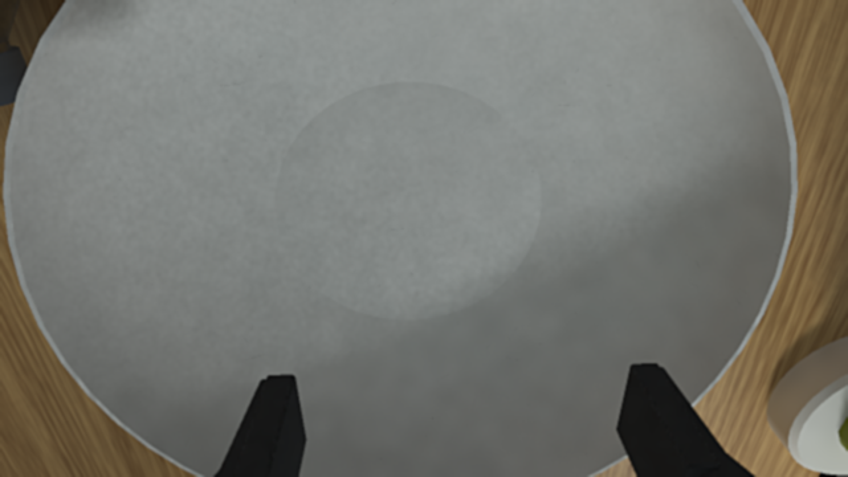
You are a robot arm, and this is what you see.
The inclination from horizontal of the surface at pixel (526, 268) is 20 deg.
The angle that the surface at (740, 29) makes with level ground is 88 deg.
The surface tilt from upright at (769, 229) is 4 deg.
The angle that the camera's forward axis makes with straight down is 30 deg.
